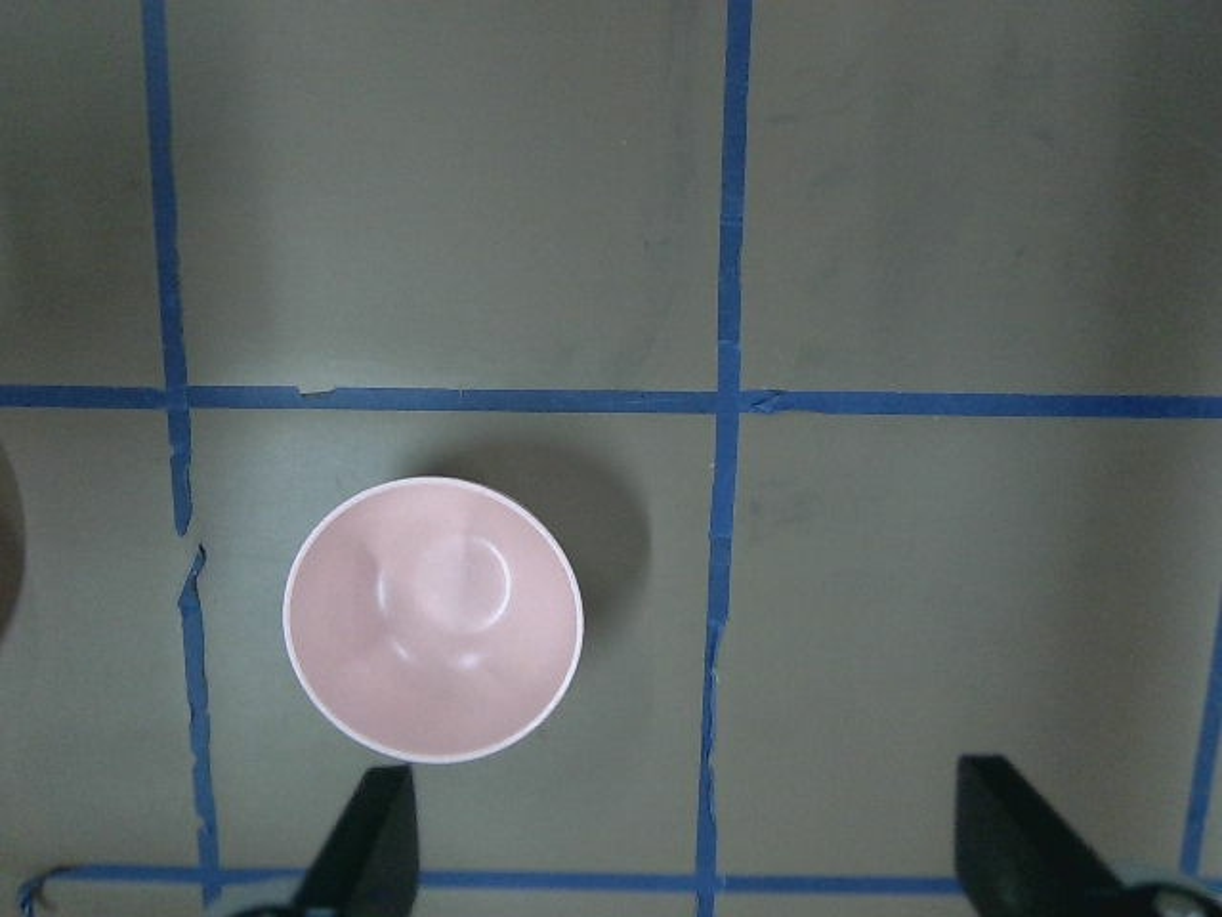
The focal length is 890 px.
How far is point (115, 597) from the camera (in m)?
0.41
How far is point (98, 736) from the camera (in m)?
0.42
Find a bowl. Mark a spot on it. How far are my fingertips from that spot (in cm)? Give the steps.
Where the fingertips would meet: at (680, 780), depth ≈ 16.0 cm
Bowl: at (434, 625), depth ≈ 40.7 cm
Forward = object depth − fingertip depth = 40.7 − 16.0 = 24.7 cm
Right of the fingertips ≈ -9.4 cm
Down from the fingertips ≈ 1.7 cm
Total distance = √(forward² + right² + down²) = √(24.7² + (-9.4)² + 1.7²) = 26.5 cm
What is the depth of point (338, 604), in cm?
38.0
